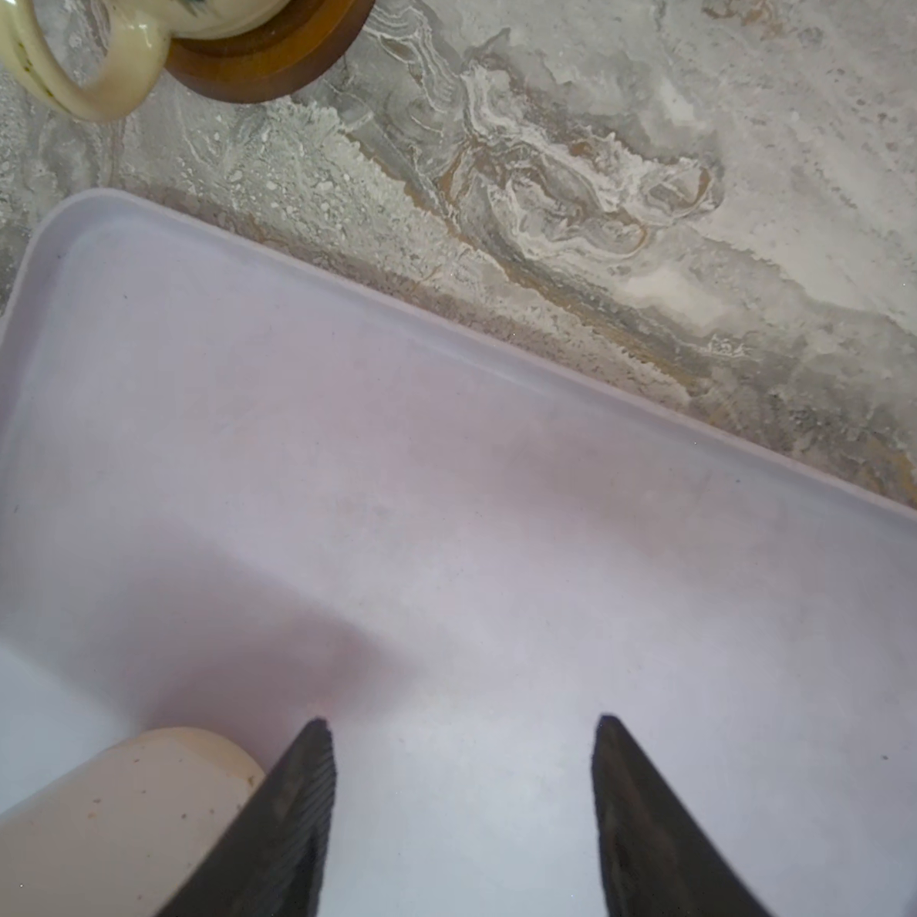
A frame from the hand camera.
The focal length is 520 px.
Operator: Which way must the camera pan, left or right, for the brown disc to arrive at the middle of the frame?
Robot: Left.
Operator: Is the cup's center x pixel coordinate less than the brown disc's?
Robot: Yes.
